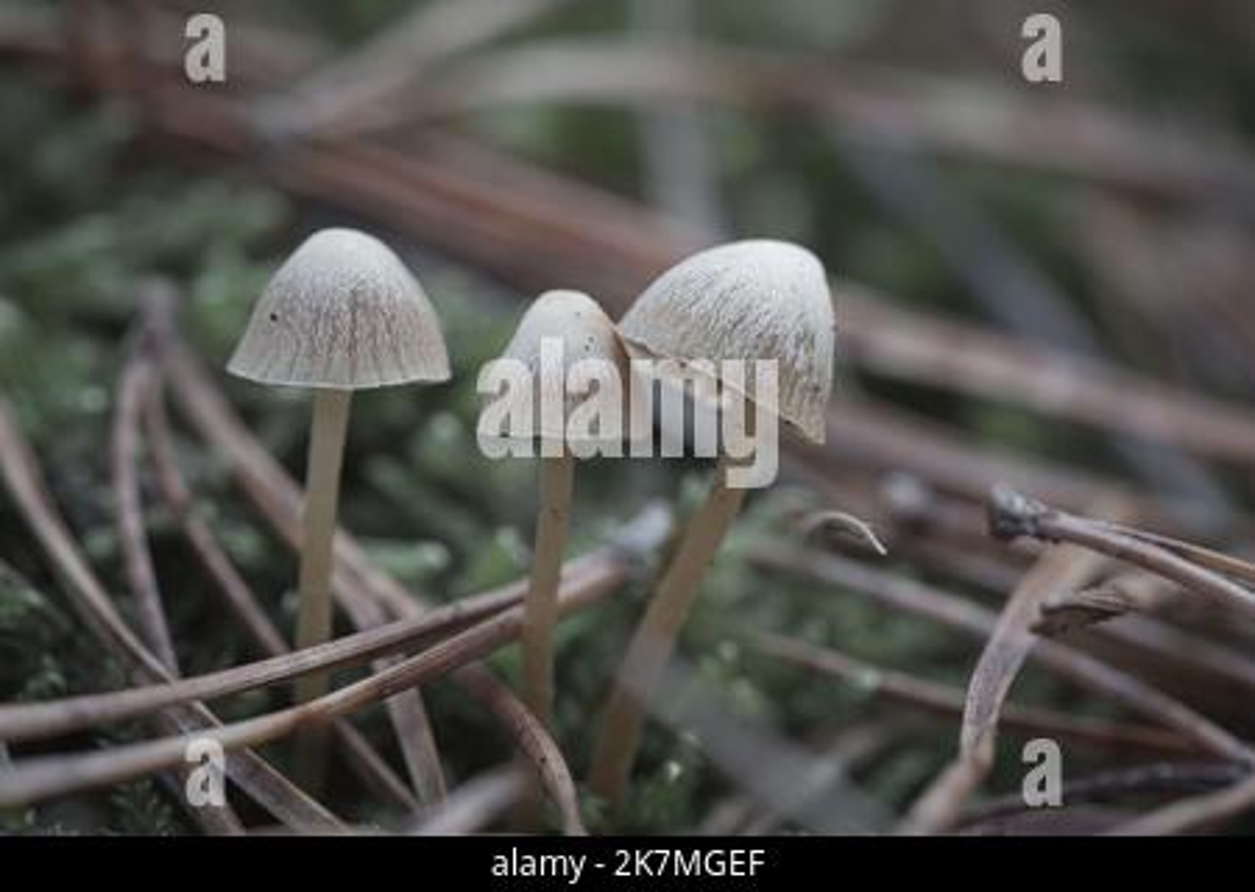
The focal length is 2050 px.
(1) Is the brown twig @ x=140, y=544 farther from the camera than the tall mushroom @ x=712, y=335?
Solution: Yes
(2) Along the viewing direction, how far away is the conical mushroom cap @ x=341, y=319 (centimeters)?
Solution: 13.1cm
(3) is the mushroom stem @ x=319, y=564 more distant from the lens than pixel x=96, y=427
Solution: No
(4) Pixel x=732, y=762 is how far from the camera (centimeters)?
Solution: 15.5cm
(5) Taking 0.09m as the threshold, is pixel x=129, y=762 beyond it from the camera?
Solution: Yes
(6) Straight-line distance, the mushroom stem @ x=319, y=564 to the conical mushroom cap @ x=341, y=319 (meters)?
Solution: 0.019m
